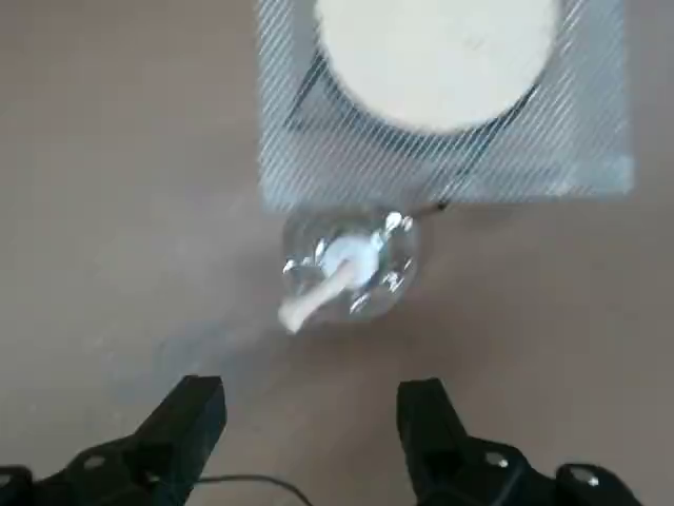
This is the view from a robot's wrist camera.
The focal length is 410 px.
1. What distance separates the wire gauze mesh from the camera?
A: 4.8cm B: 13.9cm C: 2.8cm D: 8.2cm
B
